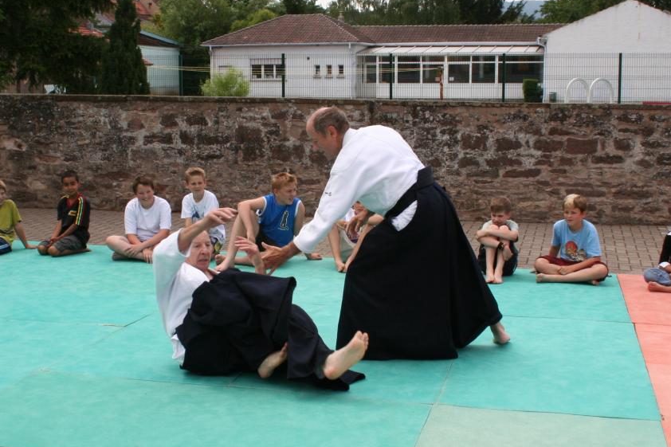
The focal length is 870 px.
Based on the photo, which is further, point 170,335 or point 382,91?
point 382,91

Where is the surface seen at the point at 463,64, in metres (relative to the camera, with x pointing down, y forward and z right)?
(-7.58, 41.47, 6.08)

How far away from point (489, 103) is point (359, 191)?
25.4 ft

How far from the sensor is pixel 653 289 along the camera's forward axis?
793 centimetres

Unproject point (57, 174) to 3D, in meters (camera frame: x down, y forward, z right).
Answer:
(-0.79, 14.11, -4.53)

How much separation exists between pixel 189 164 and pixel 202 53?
108 feet

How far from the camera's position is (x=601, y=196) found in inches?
490

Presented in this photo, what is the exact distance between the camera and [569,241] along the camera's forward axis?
337 inches

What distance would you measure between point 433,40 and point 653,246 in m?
37.4

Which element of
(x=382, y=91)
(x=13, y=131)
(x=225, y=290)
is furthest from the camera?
(x=382, y=91)

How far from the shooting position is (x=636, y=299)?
7606 millimetres

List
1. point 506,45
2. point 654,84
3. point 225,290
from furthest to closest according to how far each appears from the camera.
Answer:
point 506,45 > point 654,84 > point 225,290

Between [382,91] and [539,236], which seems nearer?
[539,236]

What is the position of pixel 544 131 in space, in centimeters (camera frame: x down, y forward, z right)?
(-133, 1257, 301)

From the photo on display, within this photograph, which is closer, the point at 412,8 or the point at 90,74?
the point at 90,74

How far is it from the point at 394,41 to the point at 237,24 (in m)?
15.0

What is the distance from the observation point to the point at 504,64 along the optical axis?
1395 cm

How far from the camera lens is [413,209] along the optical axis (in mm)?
5635

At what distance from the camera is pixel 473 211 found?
508 inches

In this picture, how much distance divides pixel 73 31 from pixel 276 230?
1265 cm

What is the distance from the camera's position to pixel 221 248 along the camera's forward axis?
9.60 metres

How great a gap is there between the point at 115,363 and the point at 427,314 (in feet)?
6.90

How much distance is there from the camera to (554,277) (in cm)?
836
